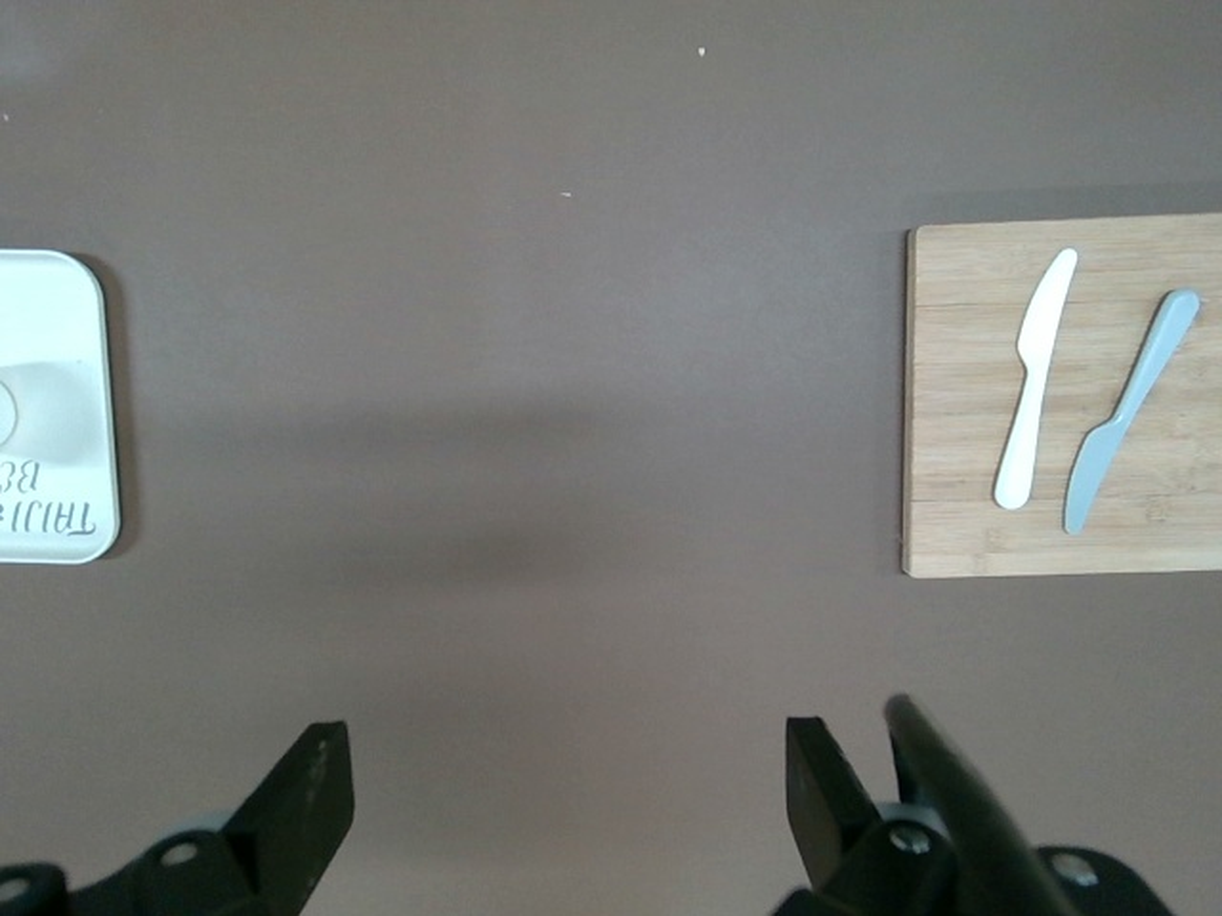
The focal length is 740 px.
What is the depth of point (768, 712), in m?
0.541
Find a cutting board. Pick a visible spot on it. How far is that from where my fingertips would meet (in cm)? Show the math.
Where the fingertips would meet: pixel (566, 730), depth ~ 16.4 cm
Cutting board: pixel (974, 275), depth ~ 48.9 cm
Forward = object depth - fingertip depth = 48.9 - 16.4 = 32.5 cm
Right of the fingertips ~ 25.0 cm
Down from the fingertips ~ -18.3 cm
Straight-line distance = sqrt(forward**2 + right**2 + down**2) = sqrt(32.5**2 + 25.0**2 + (-18.3)**2) = 44.9 cm
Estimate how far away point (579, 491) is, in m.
0.522
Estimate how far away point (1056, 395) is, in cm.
49.8
